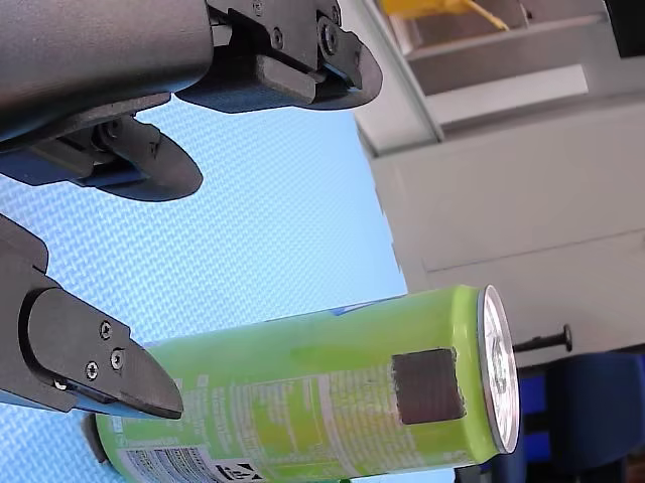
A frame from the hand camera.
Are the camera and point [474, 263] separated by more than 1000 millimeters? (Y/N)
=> Y.
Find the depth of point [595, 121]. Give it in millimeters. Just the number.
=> 2142
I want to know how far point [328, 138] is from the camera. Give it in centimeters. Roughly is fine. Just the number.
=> 54
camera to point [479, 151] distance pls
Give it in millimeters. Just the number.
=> 2323
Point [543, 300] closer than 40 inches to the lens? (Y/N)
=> N.
